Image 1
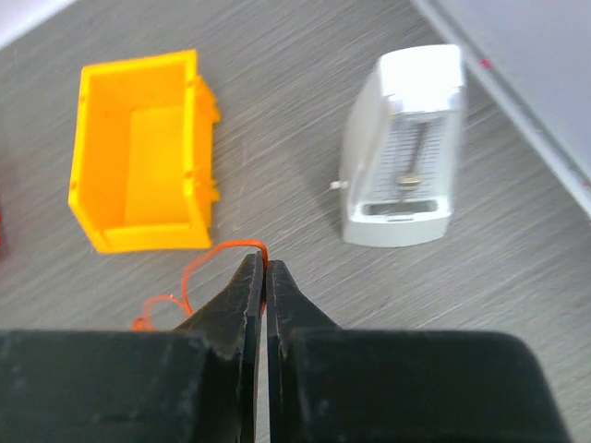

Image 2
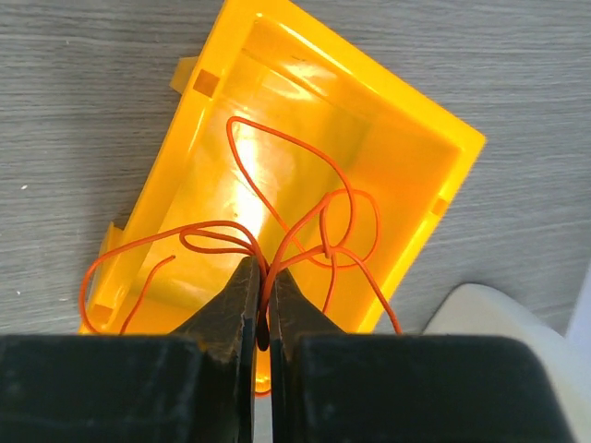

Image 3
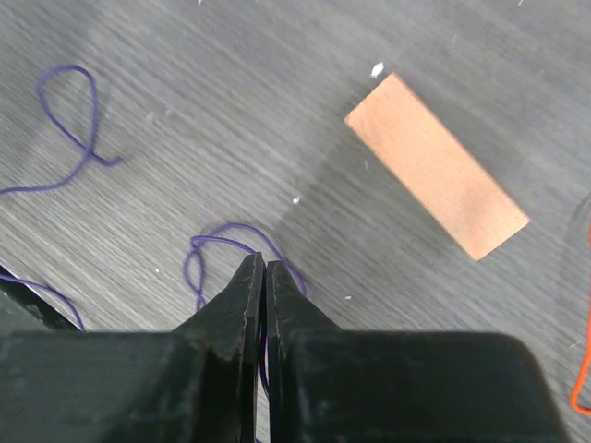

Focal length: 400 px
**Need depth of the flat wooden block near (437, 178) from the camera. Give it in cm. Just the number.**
15.3

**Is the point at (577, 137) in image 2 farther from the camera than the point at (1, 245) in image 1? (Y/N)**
N.

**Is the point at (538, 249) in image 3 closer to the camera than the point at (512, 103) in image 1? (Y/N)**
Y.

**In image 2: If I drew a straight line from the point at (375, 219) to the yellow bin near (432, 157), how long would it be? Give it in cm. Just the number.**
3.9

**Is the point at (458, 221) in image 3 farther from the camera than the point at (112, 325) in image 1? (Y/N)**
N.

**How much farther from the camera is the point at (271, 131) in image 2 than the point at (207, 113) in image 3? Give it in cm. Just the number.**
4.1

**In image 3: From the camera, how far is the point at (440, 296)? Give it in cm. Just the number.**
17.5

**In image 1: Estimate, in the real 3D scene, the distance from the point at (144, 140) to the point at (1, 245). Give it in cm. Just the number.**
20.8

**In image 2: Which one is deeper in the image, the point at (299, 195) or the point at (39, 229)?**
point at (299, 195)

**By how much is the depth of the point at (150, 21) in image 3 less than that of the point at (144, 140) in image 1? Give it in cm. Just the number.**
26.9

